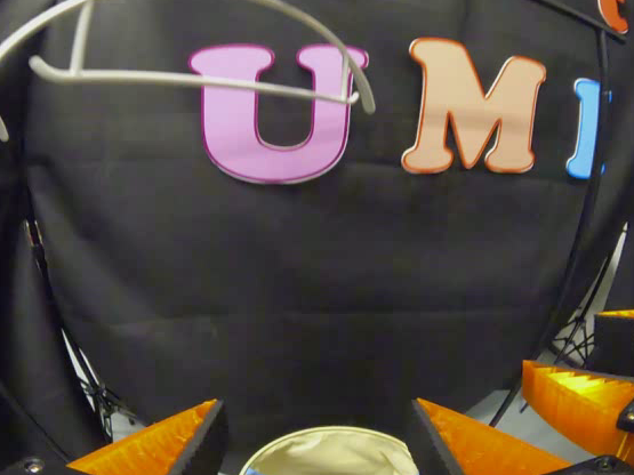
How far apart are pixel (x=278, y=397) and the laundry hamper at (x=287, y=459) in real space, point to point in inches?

7.6

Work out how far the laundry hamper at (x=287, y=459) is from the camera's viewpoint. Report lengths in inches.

24.8

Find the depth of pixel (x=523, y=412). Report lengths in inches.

41.2

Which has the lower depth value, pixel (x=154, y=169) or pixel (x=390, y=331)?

pixel (x=154, y=169)

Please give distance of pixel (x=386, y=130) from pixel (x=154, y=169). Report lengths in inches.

16.3

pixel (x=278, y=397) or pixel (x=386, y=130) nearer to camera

pixel (x=386, y=130)

